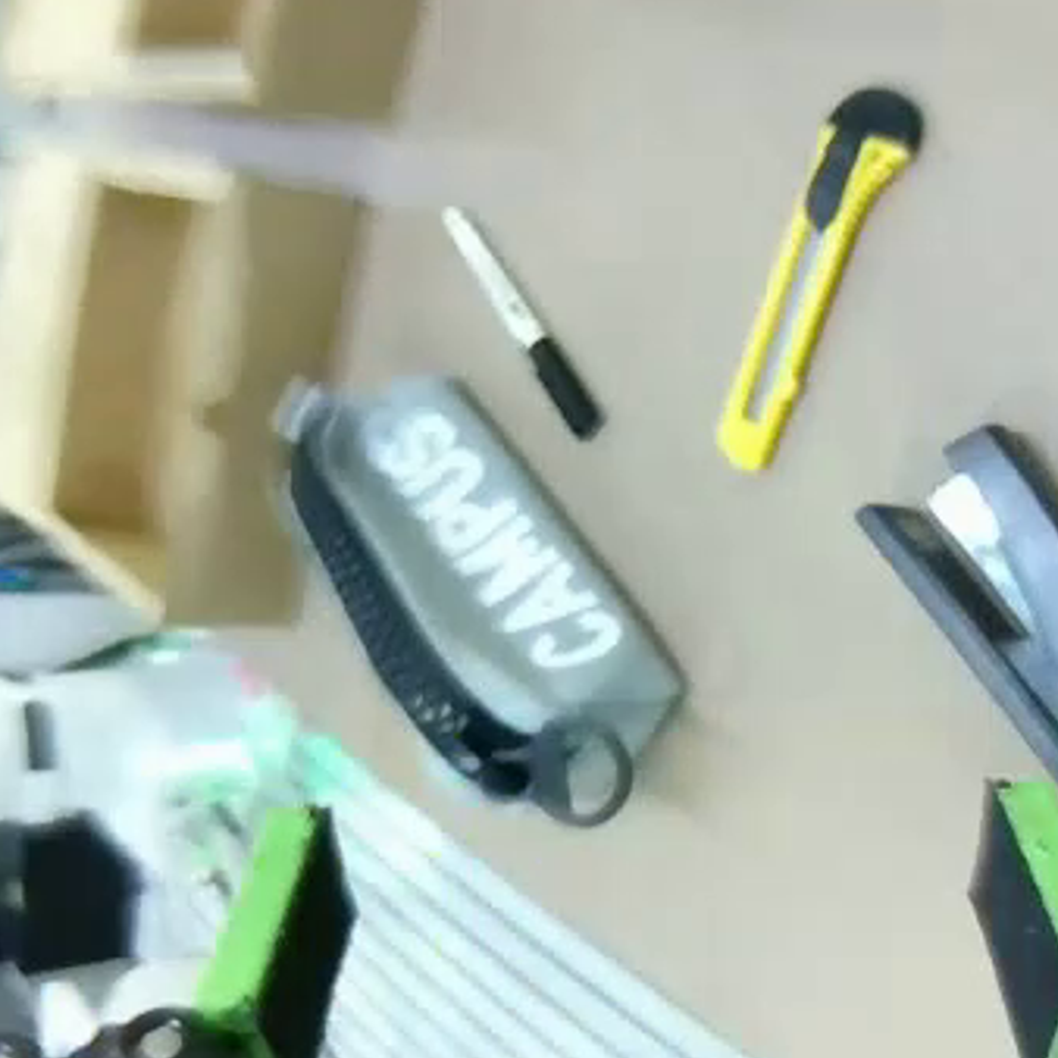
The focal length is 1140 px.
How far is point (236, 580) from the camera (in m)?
0.60
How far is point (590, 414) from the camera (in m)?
0.47
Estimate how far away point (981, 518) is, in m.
0.34
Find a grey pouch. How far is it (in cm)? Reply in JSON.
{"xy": [505, 640], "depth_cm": 44.0}
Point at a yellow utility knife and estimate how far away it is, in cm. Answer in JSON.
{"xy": [874, 133], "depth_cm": 37.8}
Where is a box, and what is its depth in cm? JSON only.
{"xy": [158, 302], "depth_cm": 69.9}
